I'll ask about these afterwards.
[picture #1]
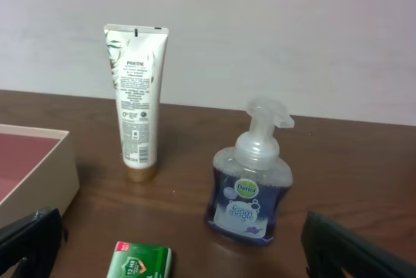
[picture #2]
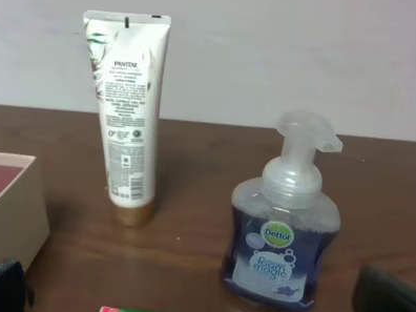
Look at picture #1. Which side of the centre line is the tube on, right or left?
left
